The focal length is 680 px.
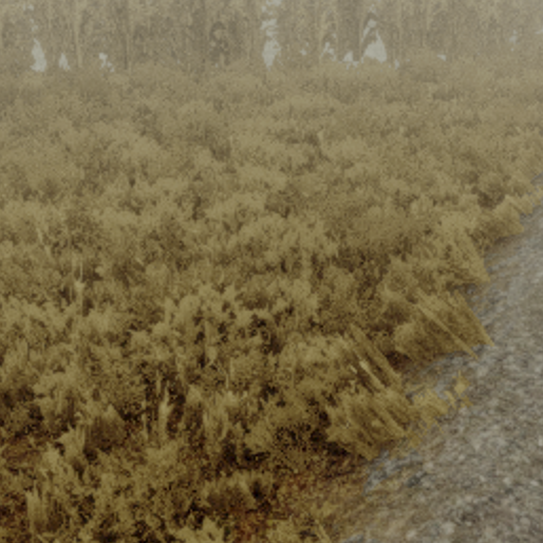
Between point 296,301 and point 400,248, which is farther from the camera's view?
point 400,248

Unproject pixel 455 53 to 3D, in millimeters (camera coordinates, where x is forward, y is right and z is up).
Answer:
(13142, 3787, 4477)

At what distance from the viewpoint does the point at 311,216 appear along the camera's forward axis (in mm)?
6396

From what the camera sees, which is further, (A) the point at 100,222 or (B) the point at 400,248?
(A) the point at 100,222

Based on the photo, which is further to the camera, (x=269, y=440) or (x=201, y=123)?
(x=201, y=123)

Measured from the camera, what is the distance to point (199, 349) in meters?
4.89

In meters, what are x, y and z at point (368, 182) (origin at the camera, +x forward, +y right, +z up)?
(7.56, 1.13, 1.02)

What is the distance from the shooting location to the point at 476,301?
208 inches

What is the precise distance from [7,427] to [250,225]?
245 centimetres

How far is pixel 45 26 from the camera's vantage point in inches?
515

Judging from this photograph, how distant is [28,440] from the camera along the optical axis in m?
4.71

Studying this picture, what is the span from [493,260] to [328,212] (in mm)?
1869

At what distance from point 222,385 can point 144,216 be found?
7.25 feet

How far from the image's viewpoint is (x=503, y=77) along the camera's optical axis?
1236 cm

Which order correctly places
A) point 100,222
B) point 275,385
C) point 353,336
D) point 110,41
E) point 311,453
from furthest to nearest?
point 110,41 > point 100,222 > point 353,336 > point 275,385 > point 311,453

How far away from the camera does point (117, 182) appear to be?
25.2ft

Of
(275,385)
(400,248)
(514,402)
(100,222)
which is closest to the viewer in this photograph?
(514,402)

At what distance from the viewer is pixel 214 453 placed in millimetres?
4338

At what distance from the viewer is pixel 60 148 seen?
827cm

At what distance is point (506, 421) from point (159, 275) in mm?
2757

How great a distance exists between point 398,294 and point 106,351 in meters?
2.16

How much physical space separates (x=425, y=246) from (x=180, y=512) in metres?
3.23

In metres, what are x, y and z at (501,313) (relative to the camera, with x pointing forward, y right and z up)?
(4.90, 1.74, -0.31)
